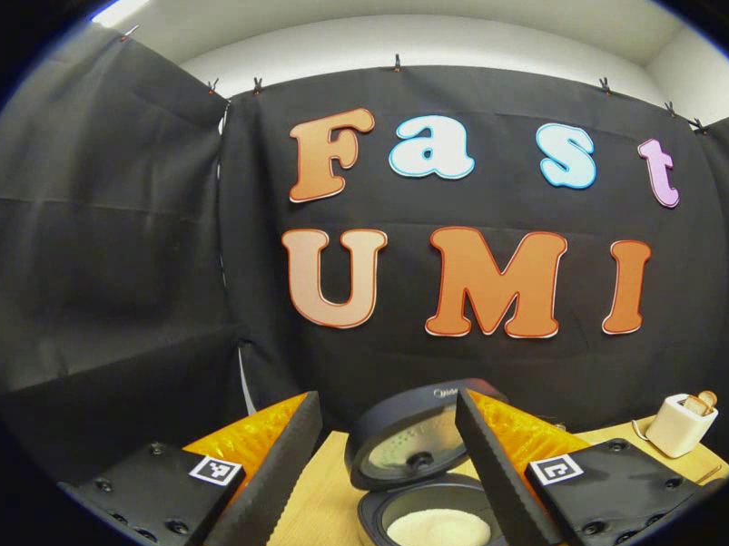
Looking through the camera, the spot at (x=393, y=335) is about 73.2 centimeters away.
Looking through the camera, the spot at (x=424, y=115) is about 70.4 centimeters away.
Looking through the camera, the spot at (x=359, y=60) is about 76.7 centimeters away.
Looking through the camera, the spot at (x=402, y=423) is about 26.1 centimeters away.
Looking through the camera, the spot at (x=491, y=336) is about 67.1 centimeters away.
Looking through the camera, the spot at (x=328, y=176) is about 76.4 centimeters away.
